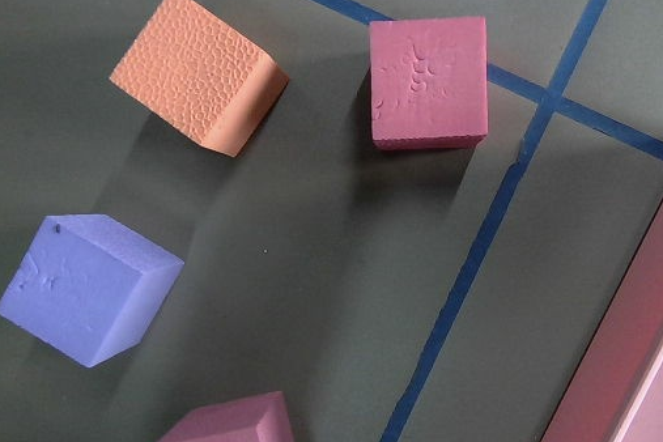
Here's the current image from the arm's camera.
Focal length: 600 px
Input: Range to the block at 89,285 (mm)?
Output: roughly 321 millimetres
Input: Can you estimate how wide the block at 89,285 actually is (mm)?
Output: roughly 78 millimetres
